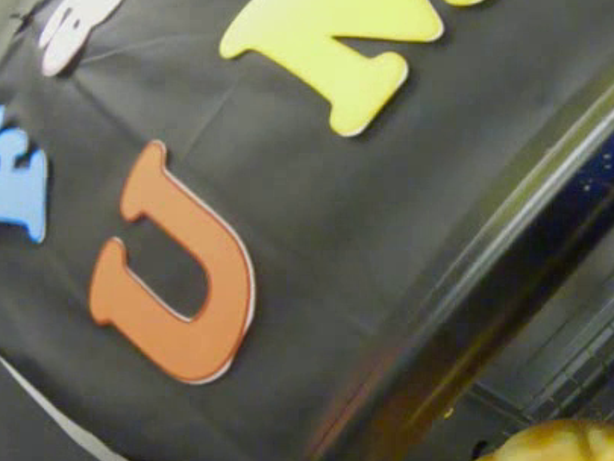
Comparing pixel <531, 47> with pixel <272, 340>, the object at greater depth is pixel <272, 340>.
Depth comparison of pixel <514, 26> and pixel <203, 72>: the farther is pixel <203, 72>.
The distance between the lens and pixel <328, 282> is 55.2 cm.
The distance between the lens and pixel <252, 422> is 61.7 cm.
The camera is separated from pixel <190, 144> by 66.2 cm.
